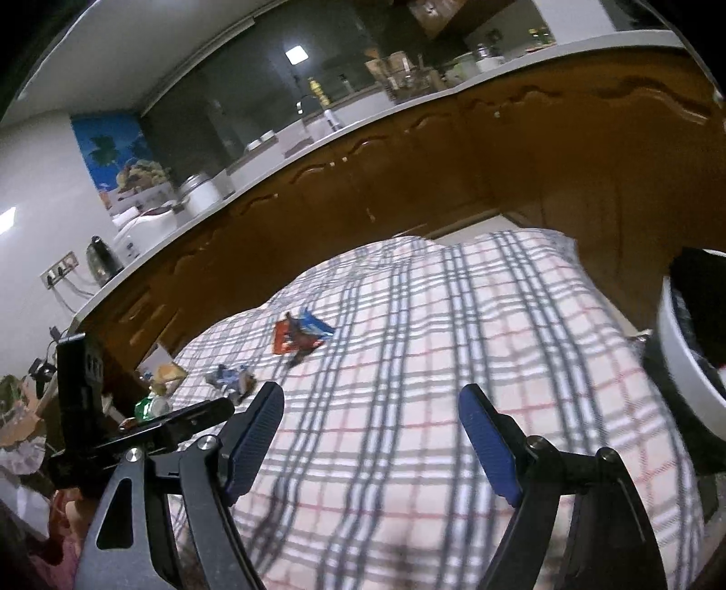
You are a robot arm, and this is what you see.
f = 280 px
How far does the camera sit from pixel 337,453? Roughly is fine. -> Pixel 337,453 is at a depth of 9 in.
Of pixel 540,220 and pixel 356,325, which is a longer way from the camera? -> Between pixel 540,220 and pixel 356,325, the more distant from the lens is pixel 540,220.
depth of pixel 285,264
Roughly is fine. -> From where the picture was taken, pixel 285,264 is about 63 in away.
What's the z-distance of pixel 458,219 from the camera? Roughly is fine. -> The camera is separated from pixel 458,219 by 58 in.
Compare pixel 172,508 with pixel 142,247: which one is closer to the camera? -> From the camera's viewpoint, the closer of pixel 172,508 and pixel 142,247 is pixel 172,508.
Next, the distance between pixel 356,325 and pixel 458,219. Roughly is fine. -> Pixel 356,325 and pixel 458,219 are 53 in apart.
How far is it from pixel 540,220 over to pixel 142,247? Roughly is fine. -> The vector from pixel 540,220 to pixel 142,247 has a length of 69 in.
